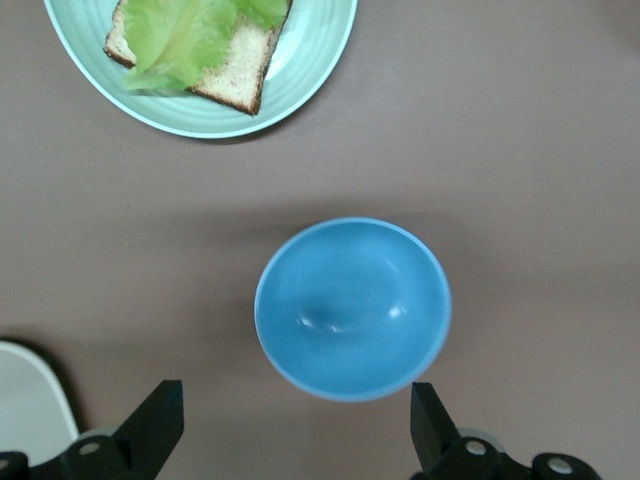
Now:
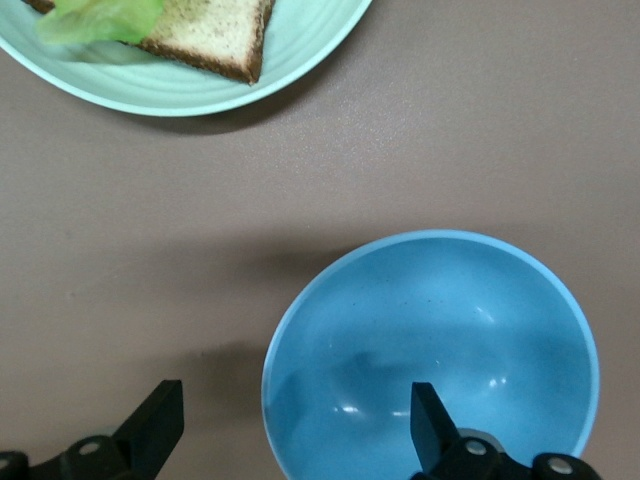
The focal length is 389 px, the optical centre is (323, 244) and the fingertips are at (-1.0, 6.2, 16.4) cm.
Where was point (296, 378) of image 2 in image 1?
[275, 302]
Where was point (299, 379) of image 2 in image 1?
[277, 303]
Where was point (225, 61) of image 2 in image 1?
[237, 103]
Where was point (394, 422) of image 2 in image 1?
[332, 332]
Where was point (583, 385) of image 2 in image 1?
[440, 311]
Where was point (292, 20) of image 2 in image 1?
[281, 74]
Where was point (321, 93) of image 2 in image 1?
[299, 121]
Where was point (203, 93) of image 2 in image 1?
[222, 120]
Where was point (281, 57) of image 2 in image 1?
[273, 98]
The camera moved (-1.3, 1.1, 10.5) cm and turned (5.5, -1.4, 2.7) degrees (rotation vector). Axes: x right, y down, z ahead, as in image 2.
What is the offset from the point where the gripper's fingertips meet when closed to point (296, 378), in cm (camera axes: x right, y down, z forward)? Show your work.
In image 1: (275, 302)
Lens distortion: small
With the camera's turn undone = (275, 302) rotated by (-5.5, 1.4, -2.7) degrees = (288, 343)
Parallax in y = 343 - 378 = -35 px
Pixels from centre = 343 - 244 = 99 px
Depth = (focal length * move down - pixels from centre * move ahead) / parallax = (389 * 1.1 - 99 * 10.5) / (-35) = (427.9 - 1039.5) / (-35) = -611.6 / (-35) = 17.5 cm
Right of the camera = (x - centre x) * depth / focal length = (296 - 323) * 17.5 / 389 = -1.2 cm
Down from the camera = (y - centre y) * depth / focal length = (378 - 244) * 17.5 / 389 = 6.0 cm
From the fingertips = (right, down, depth) - fingertips = (-1.2, 6.0, 17.5) - (-1.0, 6.2, 16.4) = (-0.2, -0.2, 1.1) cm
Between the fingers? maybe
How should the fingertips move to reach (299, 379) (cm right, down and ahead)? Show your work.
In image 1: (277, 303)
Lens distortion: small
With the camera's turn undone = (277, 303) rotated by (-5.5, 1.4, -2.7) degrees = (290, 344)
Parallax in y = 344 - 379 = -35 px
Pixels from centre = 344 - 244 = 100 px
Depth = (focal length * move down - pixels from centre * move ahead) / parallax = (389 * 1.1 - 100 * 10.5) / (-35) = (427.9 - 1050) / (-35) = -622.1 / (-35) = 17.8 cm
Right of the camera = (x - centre x) * depth / focal length = (299 - 323) * 17.8 / 389 = -1.1 cm
Down from the camera = (y - centre y) * depth / focal length = (379 - 244) * 17.8 / 389 = 6.2 cm
From the fingertips = (right, down, depth) - fingertips = (-1.1, 6.2, 17.8) - (-1.0, 6.2, 16.4) = (-0.1, 0.0, 1.4) cm
Between the fingers? maybe
